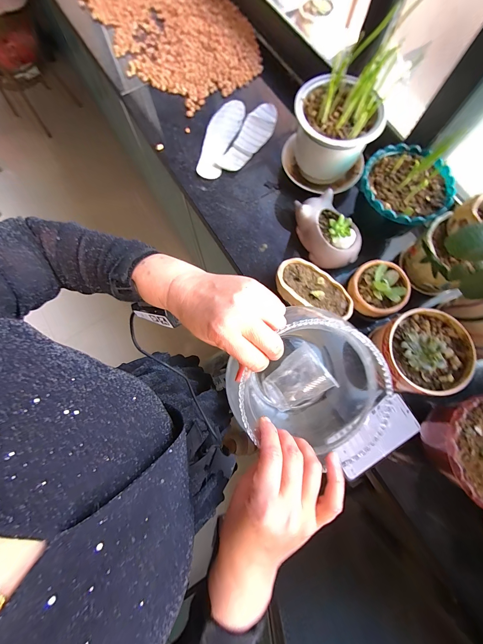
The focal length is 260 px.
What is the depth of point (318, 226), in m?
0.435
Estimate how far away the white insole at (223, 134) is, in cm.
58.8
